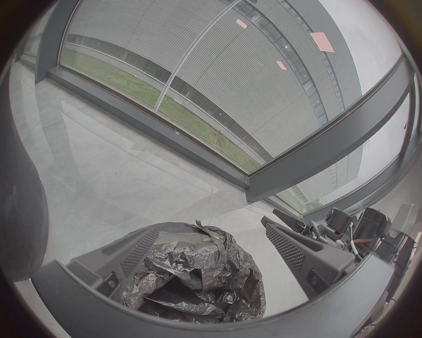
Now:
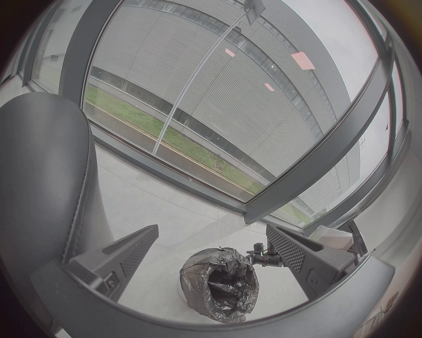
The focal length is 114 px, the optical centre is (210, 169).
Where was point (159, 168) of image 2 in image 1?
[133, 112]
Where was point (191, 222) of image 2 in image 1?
[170, 191]
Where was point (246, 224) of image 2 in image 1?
[248, 202]
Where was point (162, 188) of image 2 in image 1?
[133, 138]
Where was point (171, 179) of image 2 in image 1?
[149, 127]
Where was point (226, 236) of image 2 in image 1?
[221, 216]
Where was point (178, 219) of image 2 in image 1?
[149, 184]
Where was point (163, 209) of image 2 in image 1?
[128, 167]
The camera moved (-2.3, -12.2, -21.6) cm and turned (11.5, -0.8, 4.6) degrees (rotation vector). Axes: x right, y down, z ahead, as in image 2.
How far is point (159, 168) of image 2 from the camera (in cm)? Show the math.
Match in image 1: (133, 112)
Lens distortion: too large to triangulate
Depth ≈ 63.8 cm
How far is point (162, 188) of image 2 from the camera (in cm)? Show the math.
Match in image 1: (133, 138)
Lens distortion: too large to triangulate
Depth ≈ 61.9 cm
